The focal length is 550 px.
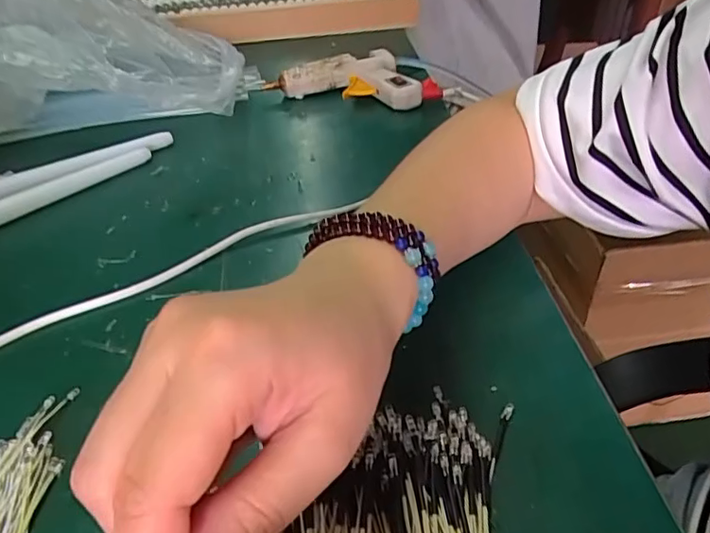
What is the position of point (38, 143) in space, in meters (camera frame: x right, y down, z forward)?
(-0.297, -0.116, 0.519)

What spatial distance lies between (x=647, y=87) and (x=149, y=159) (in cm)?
37.5

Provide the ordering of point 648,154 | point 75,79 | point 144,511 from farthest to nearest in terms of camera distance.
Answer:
point 75,79
point 648,154
point 144,511

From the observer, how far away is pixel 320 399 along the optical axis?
15.3cm

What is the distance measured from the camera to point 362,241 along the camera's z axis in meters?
0.215

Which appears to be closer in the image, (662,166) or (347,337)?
(347,337)

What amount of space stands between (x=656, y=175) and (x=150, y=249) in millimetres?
301

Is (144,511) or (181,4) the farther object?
(181,4)

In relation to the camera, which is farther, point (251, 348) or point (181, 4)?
point (181, 4)

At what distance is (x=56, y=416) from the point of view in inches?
10.35

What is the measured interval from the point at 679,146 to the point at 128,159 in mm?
396

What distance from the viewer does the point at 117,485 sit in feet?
0.420

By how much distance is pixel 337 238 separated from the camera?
0.225 metres

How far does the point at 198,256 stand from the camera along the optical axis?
34.9 centimetres

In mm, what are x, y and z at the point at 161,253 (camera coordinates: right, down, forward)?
(-125, -8, 356)

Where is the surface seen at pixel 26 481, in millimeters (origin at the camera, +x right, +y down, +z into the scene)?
(-138, 90, 236)

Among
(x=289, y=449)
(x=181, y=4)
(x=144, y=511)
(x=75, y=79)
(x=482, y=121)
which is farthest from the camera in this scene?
(x=181, y=4)

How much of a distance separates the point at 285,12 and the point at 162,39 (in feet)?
0.721

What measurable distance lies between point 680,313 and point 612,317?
113 mm

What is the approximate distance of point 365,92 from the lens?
1.697ft

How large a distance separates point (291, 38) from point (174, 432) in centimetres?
66.1

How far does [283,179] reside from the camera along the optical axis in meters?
0.434

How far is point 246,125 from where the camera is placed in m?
0.519
